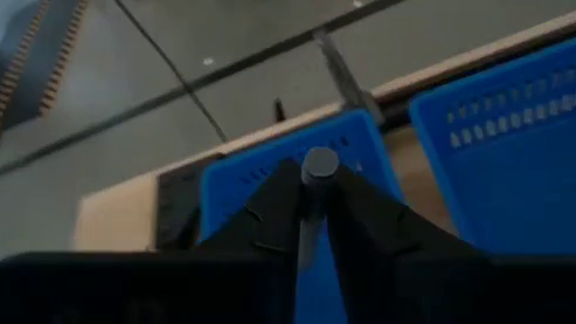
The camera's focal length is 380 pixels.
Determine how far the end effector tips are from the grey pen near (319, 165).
Looks like 2.1 cm.
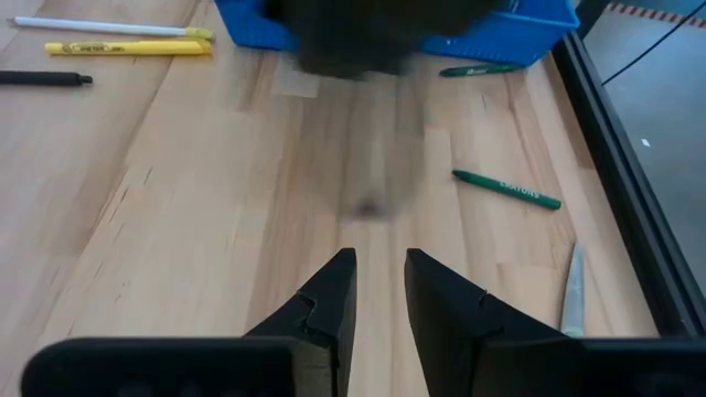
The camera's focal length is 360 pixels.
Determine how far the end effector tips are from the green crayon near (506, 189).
Looks like 21.3 cm.
